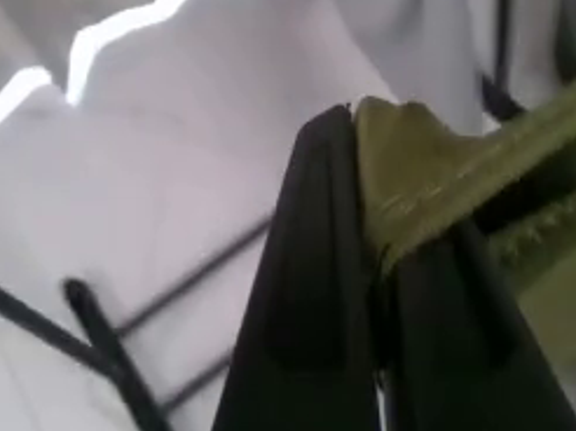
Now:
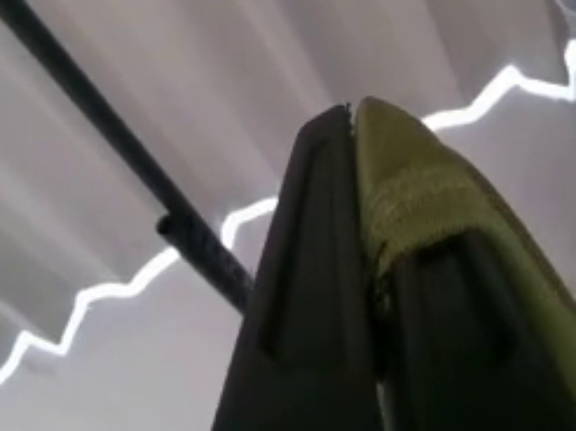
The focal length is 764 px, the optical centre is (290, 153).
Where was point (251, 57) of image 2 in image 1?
out of view
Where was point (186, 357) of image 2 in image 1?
out of view
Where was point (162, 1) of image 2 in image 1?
out of view
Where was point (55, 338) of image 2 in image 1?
out of view
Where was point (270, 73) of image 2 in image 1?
out of view
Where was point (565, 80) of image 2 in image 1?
out of view
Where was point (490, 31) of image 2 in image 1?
out of view
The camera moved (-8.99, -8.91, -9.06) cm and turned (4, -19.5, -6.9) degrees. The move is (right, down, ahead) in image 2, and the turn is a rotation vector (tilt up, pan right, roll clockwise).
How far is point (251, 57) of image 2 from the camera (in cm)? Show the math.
In image 1: out of view, so can't triangulate
Estimated depth ≈ 138.9 cm
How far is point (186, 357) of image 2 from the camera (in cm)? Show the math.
In image 1: out of view, so can't triangulate
Estimated depth ≈ 151.7 cm
